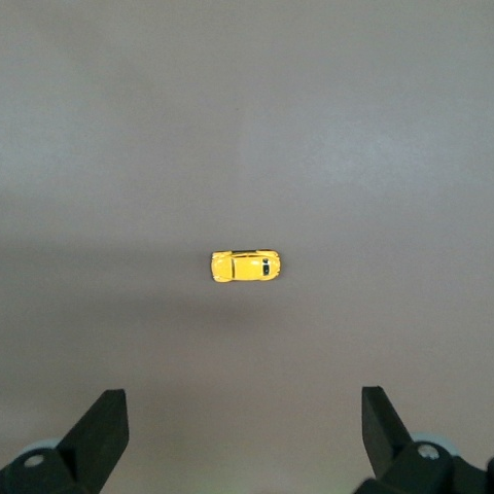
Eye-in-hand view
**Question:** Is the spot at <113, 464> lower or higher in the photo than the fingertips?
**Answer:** Lower.

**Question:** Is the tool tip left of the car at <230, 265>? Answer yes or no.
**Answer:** No

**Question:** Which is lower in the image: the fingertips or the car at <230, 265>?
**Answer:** The fingertips.

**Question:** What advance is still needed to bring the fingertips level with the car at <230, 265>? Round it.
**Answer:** Roughly 17 in.

